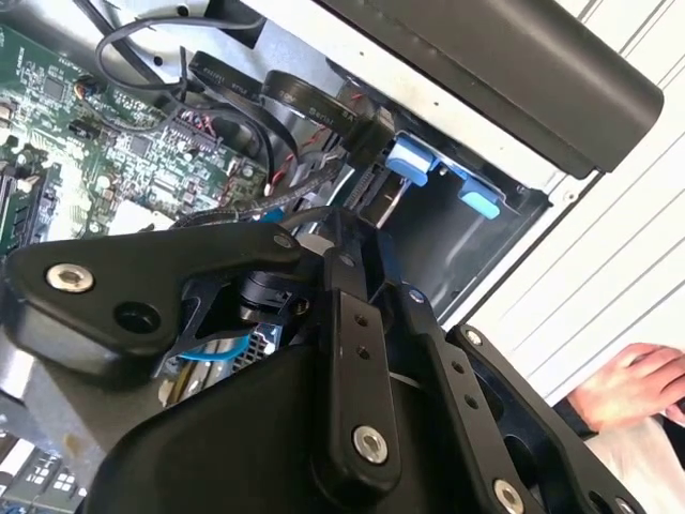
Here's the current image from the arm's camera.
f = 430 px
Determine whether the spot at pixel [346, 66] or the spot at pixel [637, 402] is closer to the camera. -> The spot at pixel [346, 66]
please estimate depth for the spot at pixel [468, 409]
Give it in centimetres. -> 8.5 centimetres
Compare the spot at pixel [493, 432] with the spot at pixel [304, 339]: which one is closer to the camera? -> The spot at pixel [493, 432]
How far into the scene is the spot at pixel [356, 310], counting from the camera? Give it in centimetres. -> 10.0 centimetres
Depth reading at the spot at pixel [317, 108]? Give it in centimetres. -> 10.7 centimetres
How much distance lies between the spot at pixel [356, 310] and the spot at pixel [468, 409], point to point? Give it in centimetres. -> 3.2 centimetres
